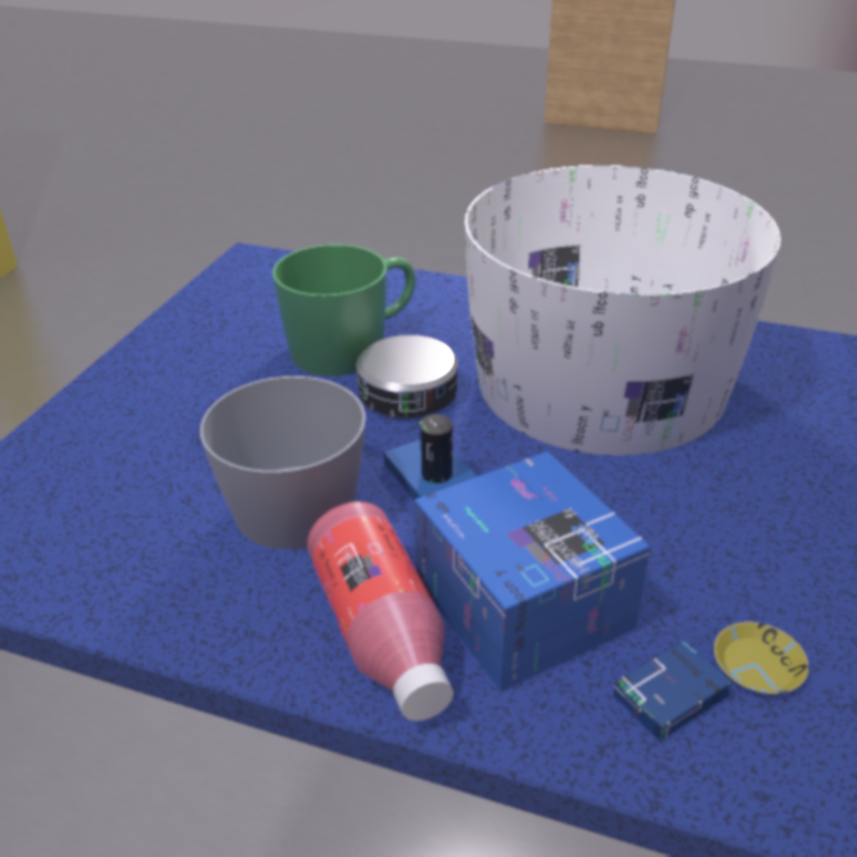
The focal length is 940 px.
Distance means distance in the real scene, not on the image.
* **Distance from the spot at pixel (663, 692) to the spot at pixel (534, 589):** 97 mm
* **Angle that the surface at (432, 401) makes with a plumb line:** 0 deg
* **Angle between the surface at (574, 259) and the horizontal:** 84 deg
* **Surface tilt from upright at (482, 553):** 90 deg
